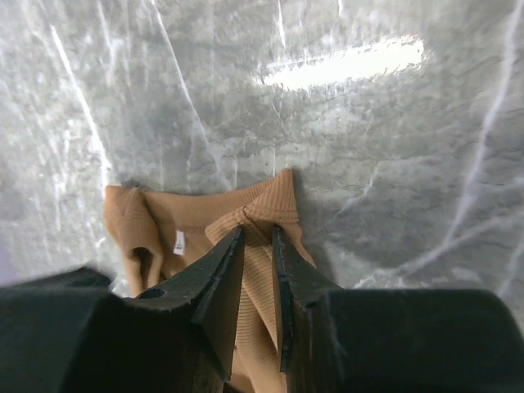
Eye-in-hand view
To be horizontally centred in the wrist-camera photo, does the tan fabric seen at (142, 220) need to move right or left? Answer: right
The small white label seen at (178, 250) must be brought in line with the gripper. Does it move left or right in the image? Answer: right
